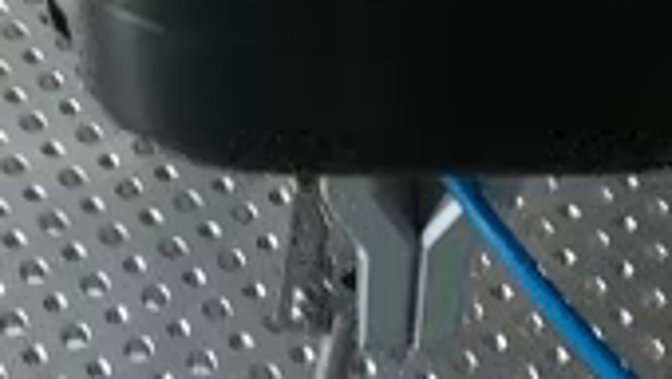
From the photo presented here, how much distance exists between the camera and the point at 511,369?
1.245 ft

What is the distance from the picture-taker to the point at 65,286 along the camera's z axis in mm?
380

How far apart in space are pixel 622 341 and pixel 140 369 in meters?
0.155

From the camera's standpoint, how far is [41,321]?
371mm

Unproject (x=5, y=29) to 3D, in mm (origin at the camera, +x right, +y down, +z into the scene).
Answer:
(-121, -59, 445)

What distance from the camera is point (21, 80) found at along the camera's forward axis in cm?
42.9

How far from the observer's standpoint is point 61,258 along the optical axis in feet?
1.267

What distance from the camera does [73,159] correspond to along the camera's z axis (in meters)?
0.410

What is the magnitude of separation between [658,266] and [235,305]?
0.476 ft

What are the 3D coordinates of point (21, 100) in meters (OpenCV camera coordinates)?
(-0.111, -0.031, 0.426)

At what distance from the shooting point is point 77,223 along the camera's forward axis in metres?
0.396

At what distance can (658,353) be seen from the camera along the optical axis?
0.392 meters

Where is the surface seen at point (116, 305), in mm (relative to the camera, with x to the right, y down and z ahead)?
(-69, 37, 378)

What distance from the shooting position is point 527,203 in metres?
0.422

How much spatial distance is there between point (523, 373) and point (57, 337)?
0.147 m
